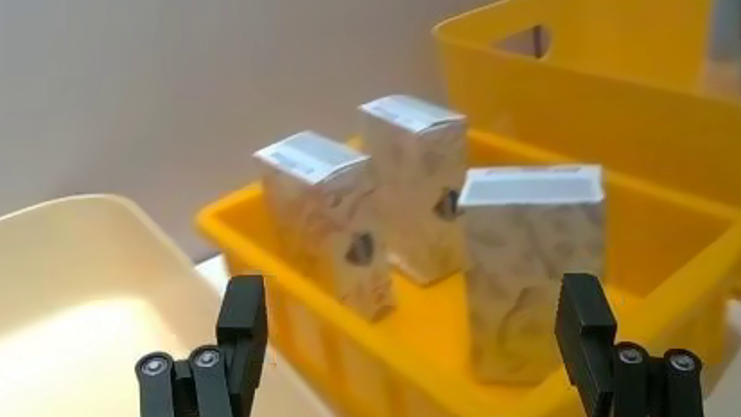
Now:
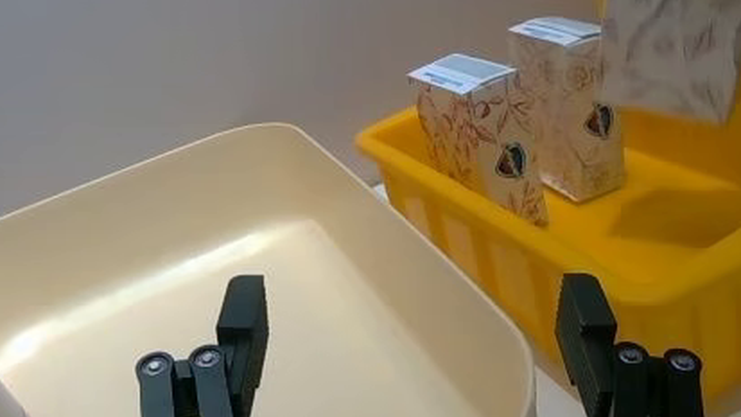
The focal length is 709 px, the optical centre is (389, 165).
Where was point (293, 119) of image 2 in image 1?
[125, 188]
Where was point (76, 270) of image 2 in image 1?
out of view
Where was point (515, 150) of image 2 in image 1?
[365, 238]
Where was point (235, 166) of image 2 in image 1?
[56, 240]
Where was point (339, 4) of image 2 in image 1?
[181, 67]
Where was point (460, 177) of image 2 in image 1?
[306, 263]
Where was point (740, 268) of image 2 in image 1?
hidden
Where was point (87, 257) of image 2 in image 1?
out of view
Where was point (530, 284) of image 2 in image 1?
[381, 392]
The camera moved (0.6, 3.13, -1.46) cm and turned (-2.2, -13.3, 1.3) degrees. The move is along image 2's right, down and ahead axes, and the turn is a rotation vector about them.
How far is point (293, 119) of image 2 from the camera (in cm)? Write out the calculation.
Same point in image 1: (125, 188)
Lens distortion: small
With the camera's turn undone = (125, 188) rotated by (2.2, 13.3, -1.3) degrees = (301, 164)
Parallax in y = 164 - 119 = 45 px
Pixels from centre = 164 - 165 = -1 px
Depth = (focal length · move down - pixels from centre · move ahead) / parallax = (709 · 3.13 - (-1) · (-1.46)) / 45 = (2219.17 - 1.46) / 45 = 2217.71 / 45 = 49.3 cm
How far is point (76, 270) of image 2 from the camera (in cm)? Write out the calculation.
Same point in image 1: out of view, so can't triangulate
Depth ≈ 45.4 cm
